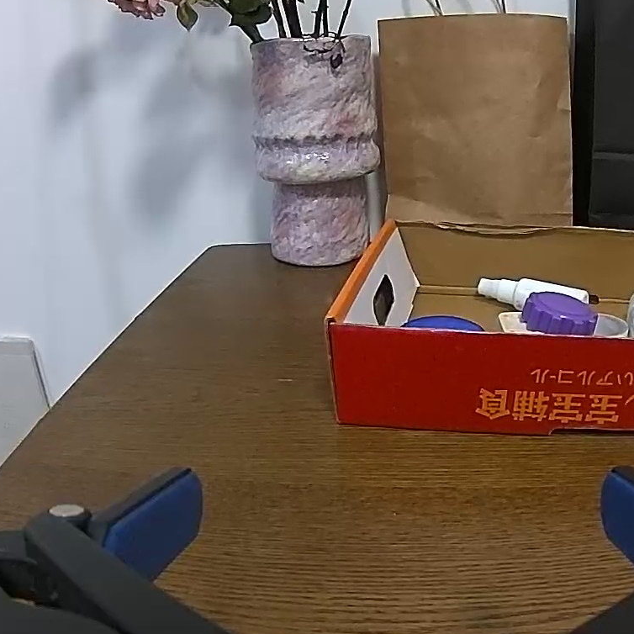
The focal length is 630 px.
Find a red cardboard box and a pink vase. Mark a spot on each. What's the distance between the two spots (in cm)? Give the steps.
Red cardboard box: at (583, 383), depth ≈ 34.8 cm
Pink vase: at (314, 152), depth ≈ 59.8 cm
Difference across the image ≈ 27.5 cm
Depth difference = 59.8 - 34.8 = 25.0 cm
Distance = √(difference across the image² + depth difference²) = √(27.5² + 25.0²) = 37.2 cm
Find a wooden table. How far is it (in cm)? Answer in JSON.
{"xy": [390, 488], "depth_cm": 33.1}
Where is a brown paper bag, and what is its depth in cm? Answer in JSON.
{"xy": [474, 118], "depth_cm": 63.4}
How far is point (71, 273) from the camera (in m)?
0.809
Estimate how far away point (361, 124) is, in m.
0.614
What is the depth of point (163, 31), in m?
0.671
